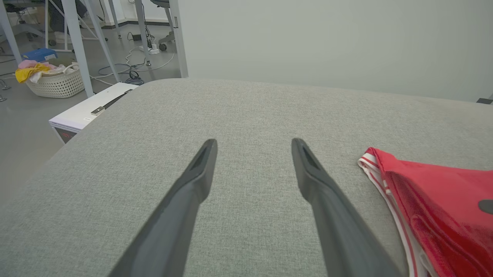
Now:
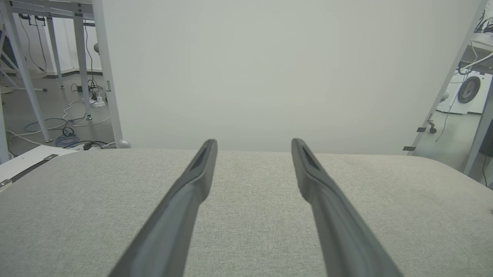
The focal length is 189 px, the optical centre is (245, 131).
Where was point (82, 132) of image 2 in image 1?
[144, 76]
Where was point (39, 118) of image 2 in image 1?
[110, 62]
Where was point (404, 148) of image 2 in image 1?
[479, 100]
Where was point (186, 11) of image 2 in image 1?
out of view
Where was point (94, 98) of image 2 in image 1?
[150, 46]
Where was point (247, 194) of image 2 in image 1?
[319, 113]
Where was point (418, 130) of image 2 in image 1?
out of view
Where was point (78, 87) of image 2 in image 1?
[134, 36]
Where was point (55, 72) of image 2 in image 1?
[112, 22]
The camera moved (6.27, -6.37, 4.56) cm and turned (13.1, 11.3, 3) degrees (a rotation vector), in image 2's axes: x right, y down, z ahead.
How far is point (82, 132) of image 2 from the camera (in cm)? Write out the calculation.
Match in image 1: (144, 76)
Lens distortion: too large to triangulate
Depth ~ 121.7 cm
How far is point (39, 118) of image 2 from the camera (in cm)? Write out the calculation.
Match in image 1: (110, 62)
Lens distortion: too large to triangulate
Depth ~ 100.6 cm
